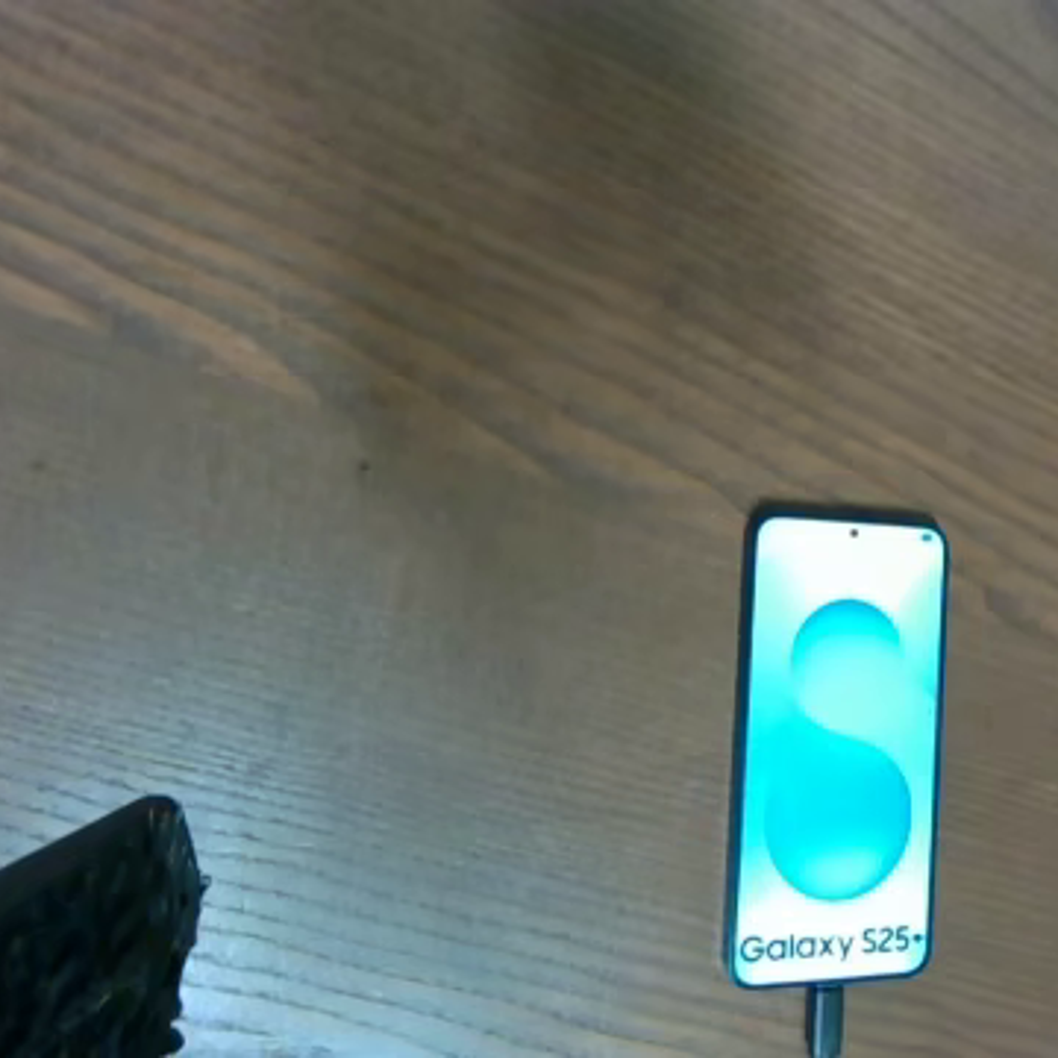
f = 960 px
What's the real length of the phone, longest dimension? Reply in plain English. Answer: At full length, the phone measures close to 15.9 centimetres.
